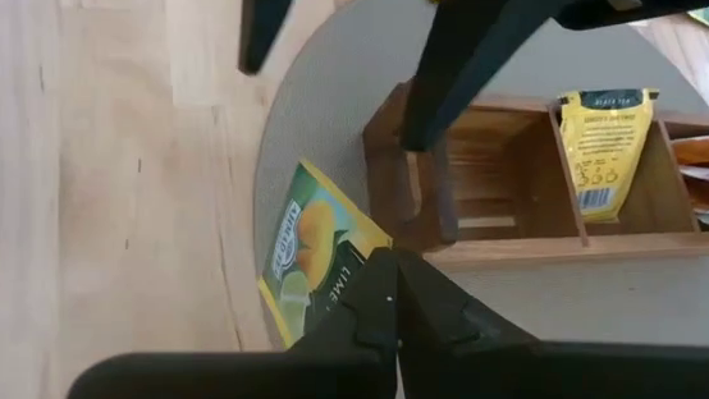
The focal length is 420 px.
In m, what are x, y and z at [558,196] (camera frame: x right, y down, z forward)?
(0.098, -0.002, 0.198)

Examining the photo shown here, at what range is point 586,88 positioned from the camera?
28.9 cm

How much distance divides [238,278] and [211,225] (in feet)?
0.088

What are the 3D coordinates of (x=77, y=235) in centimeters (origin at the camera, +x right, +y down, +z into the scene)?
(-11.4, 1.5, 17.0)

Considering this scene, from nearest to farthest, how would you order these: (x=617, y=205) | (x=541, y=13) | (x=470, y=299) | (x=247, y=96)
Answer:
(x=470, y=299) → (x=541, y=13) → (x=247, y=96) → (x=617, y=205)

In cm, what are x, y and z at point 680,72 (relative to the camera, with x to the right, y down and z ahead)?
(26.3, -10.3, 33.0)

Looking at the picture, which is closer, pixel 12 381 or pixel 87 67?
pixel 12 381

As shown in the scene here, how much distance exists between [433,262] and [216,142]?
0.116 meters

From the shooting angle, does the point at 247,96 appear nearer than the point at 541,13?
No

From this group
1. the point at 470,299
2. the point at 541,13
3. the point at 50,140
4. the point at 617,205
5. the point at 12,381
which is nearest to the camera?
the point at 470,299

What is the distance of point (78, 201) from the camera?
17.4 cm

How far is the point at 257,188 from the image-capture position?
0.198 meters

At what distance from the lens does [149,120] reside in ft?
0.630

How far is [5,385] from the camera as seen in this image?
0.150m

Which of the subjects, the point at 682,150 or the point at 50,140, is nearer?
the point at 50,140

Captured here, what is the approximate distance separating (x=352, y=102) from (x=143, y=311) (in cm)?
14.3

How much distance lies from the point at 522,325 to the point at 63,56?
0.262m

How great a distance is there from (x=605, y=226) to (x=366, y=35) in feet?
0.592

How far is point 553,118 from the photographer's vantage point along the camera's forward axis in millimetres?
201

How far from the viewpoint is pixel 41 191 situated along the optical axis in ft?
0.559

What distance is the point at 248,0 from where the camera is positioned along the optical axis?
9.2 cm

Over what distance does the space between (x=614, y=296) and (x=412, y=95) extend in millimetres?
207

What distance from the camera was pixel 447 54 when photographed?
11.4 centimetres
